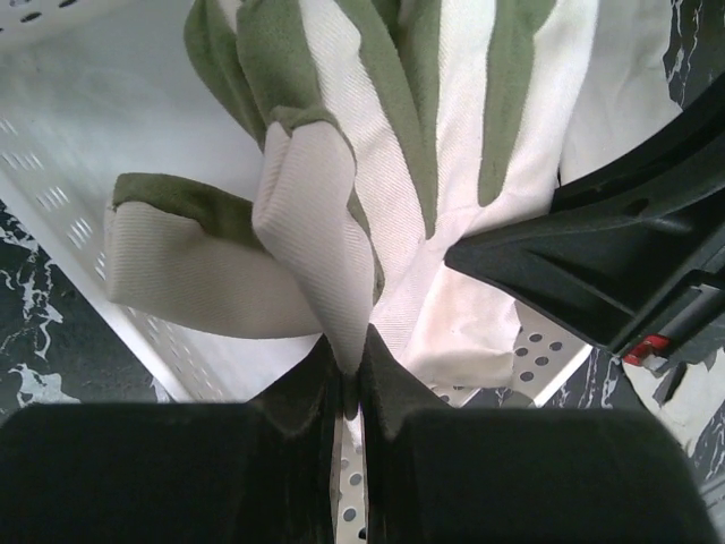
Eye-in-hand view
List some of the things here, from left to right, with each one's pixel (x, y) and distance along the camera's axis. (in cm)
white plastic basket: [92, 92], 19.7 cm
white cloth: [624, 100], 36.8 cm

